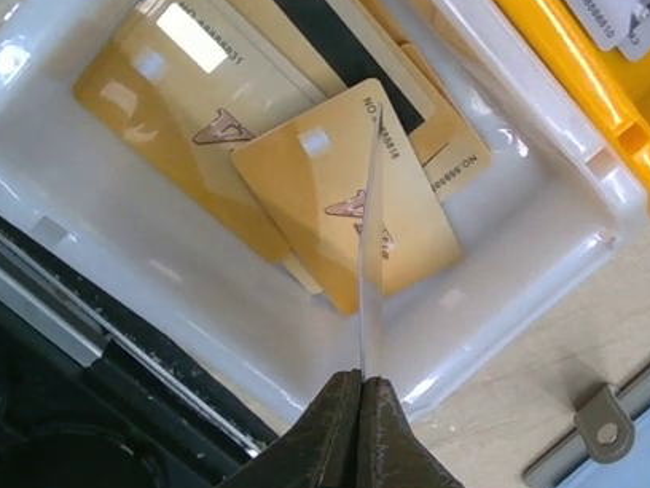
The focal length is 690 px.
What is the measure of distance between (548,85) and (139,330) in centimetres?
18.7

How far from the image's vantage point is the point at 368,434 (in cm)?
10.4

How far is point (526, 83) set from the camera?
6.47 inches

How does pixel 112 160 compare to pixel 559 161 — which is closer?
pixel 559 161

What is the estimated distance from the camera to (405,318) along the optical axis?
0.265 metres

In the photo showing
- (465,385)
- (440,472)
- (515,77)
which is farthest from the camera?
(465,385)

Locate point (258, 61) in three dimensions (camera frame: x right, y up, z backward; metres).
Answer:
(-0.020, 0.058, -0.224)

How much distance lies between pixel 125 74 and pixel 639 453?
0.875ft

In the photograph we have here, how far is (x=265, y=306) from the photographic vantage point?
0.741ft

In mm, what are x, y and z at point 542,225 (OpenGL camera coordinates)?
(78, 6, -238)

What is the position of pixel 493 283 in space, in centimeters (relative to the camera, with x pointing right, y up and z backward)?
(6.0, -1.4, -24.0)

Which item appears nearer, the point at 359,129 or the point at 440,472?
the point at 440,472

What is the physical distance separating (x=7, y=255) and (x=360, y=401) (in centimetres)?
18.8

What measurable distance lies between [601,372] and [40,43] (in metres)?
0.250

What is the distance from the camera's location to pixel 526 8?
15.8cm

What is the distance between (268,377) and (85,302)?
109mm

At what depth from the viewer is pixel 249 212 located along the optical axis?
0.244m

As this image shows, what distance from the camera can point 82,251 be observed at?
179 mm

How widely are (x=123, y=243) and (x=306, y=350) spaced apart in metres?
0.070

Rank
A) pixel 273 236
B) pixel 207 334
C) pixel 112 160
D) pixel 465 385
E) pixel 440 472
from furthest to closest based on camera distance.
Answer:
pixel 465 385 > pixel 273 236 > pixel 112 160 > pixel 207 334 > pixel 440 472

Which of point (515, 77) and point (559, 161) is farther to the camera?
point (559, 161)

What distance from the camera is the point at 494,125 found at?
0.799ft

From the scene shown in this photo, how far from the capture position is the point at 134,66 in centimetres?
22.7
